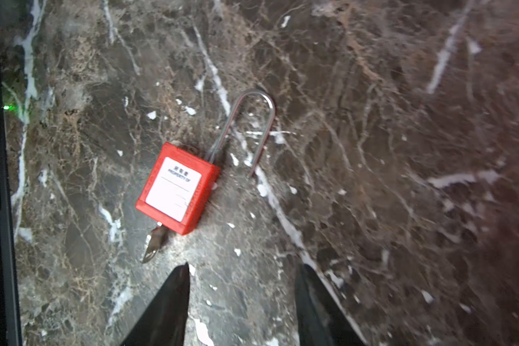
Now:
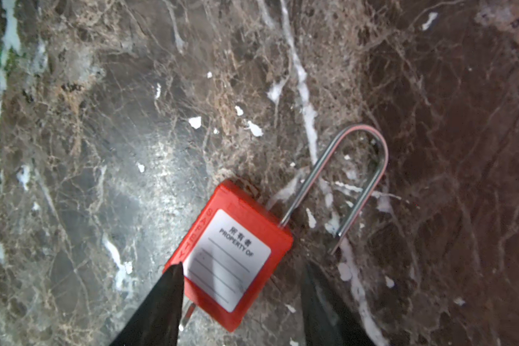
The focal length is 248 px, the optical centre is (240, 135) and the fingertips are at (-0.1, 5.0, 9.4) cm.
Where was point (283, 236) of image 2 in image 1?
[207, 164]
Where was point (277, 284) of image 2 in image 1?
[219, 210]
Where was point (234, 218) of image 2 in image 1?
[175, 160]
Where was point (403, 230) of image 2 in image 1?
[295, 152]
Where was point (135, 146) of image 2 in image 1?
[115, 139]
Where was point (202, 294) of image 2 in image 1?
[162, 214]
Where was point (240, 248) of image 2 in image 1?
[182, 178]
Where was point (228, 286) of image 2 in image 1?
[177, 205]
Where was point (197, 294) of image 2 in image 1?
[158, 215]
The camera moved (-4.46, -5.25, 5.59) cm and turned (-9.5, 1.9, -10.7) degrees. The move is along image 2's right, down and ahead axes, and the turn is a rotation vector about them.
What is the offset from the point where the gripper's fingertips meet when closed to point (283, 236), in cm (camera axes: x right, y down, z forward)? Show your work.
Match in image 1: (207, 164)
Lens distortion: small
Corrected for the turn = (207, 164) rotated by (9.5, -1.9, 10.7) degrees = (198, 116)
Shift in y = 116 - 236 = -120 px
Pixels from centre = 116 - 135 = -19 px
Depth = (focal length * move down - pixels from centre * move ahead) / shift = (248 * (-5.25) - (-19) * 5.59) / (-120) = (-1302 - (-106.21)) / (-120) = -1195.79 / (-120) = 10.0 cm
Right of the camera ≈ 1.7 cm
Down from the camera ≈ 3.8 cm
Offset = (right, down, depth) - fingertips = (1.7, 3.8, 10.0) - (-0.1, 5.0, 9.4) = (1.8, -1.2, 0.6) cm
Between the fingers? maybe
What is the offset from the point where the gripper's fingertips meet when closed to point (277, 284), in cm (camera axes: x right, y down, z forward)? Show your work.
Match in image 1: (219, 210)
Lens distortion: small
Corrected for the turn = (219, 210) rotated by (9.5, -1.9, 10.7) degrees = (202, 162)
Shift in y = 162 - 284 = -122 px
Pixels from centre = 162 - 135 = 27 px
Depth = (focal length * move down - pixels from centre * move ahead) / shift = (248 * (-5.25) - 27 * 5.59) / (-122) = (-1302 - 150.93) / (-122) = -1452.93 / (-122) = 11.9 cm
Right of the camera ≈ 1.8 cm
Down from the camera ≈ 6.7 cm
Offset = (right, down, depth) - fingertips = (1.8, 6.7, 11.9) - (-0.1, 5.0, 9.4) = (1.9, 1.7, 2.5) cm
Between the fingers? no
